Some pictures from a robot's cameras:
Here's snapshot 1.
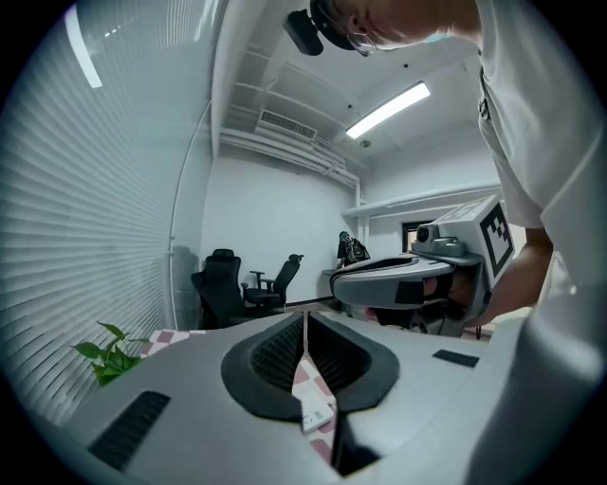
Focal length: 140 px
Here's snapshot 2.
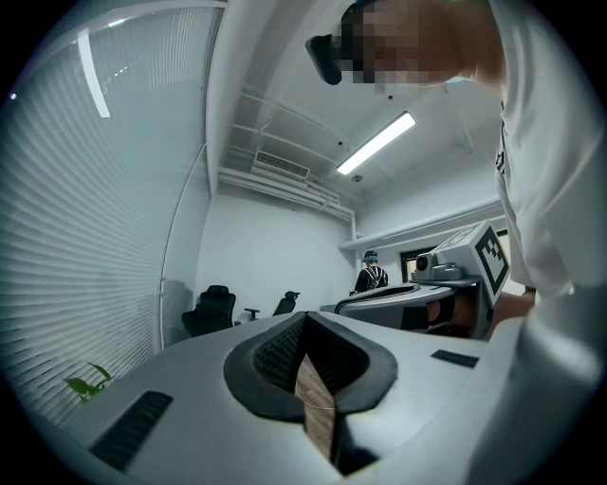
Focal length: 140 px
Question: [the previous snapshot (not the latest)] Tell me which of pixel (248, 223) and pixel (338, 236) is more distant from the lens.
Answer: Pixel (338, 236)

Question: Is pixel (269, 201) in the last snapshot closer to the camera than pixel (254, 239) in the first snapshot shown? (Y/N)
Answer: N

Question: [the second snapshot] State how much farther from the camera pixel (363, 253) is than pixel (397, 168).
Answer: 2.4 ft

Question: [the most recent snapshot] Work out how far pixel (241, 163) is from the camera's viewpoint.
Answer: 7.2 ft

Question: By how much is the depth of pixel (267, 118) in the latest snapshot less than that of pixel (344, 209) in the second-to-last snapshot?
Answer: 5.5 ft

